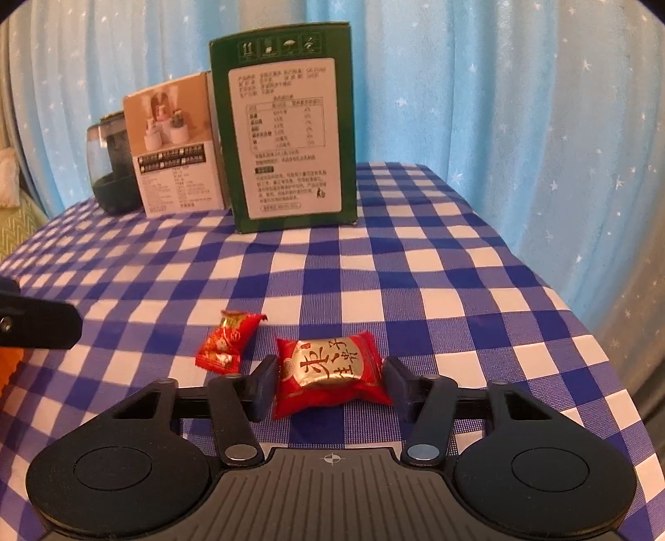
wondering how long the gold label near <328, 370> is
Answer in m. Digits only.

0.032

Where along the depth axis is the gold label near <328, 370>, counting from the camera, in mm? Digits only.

128

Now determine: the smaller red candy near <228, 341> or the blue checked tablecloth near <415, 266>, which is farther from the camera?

blue checked tablecloth

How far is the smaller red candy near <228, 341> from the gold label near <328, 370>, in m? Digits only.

0.077

